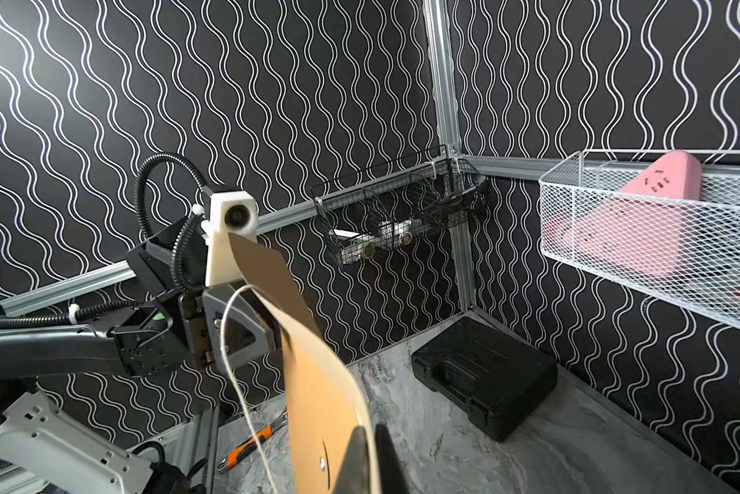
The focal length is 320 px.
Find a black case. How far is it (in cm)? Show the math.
Pixel: (490, 372)
Edges: (456, 404), (510, 337)
Span in the image = sqrt((510 - 456)^2 + (404 - 337)^2) = 86 px
True span ≈ 18.4 cm
Depth = focal length * true span / span in the image = 320 * 18.4 / 86 = 68.5 cm
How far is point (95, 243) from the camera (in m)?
0.601
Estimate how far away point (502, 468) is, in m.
0.529
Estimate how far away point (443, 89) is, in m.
0.772
